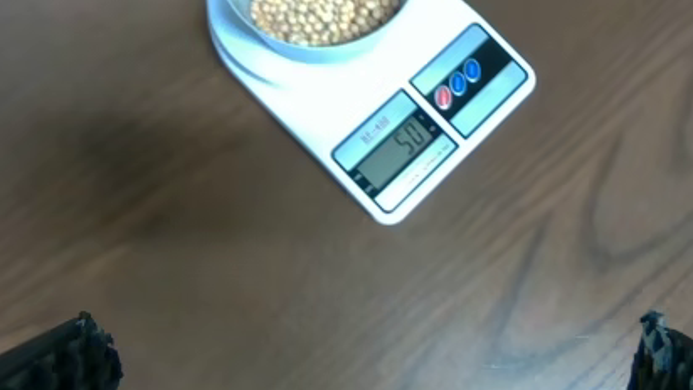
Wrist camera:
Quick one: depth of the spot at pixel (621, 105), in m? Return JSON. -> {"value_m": 0.379}
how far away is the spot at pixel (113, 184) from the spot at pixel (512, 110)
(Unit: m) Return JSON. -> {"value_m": 0.275}
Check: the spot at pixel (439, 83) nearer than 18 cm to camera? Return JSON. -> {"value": false}
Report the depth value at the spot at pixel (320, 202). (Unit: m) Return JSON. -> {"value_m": 0.367}
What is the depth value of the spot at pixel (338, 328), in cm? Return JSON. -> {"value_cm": 34.8}
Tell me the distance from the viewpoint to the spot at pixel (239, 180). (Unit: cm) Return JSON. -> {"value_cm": 37.2}
